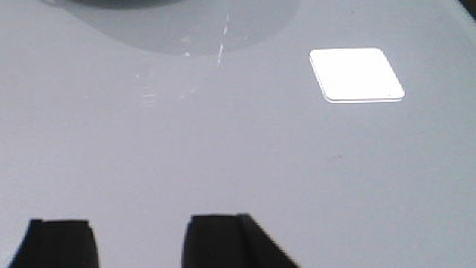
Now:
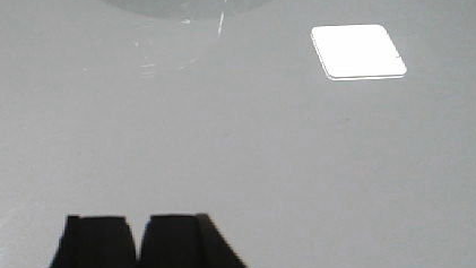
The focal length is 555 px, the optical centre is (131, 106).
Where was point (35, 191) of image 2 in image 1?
hidden
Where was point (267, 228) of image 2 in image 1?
hidden
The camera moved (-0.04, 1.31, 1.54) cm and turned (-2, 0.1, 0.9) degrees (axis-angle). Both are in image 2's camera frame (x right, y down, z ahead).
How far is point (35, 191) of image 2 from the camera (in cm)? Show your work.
In image 1: hidden, so can't triangulate
Depth by eye ≈ 39.2 cm
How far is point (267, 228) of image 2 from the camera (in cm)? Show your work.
In image 1: hidden, so can't triangulate
Depth by eye ≈ 36.6 cm
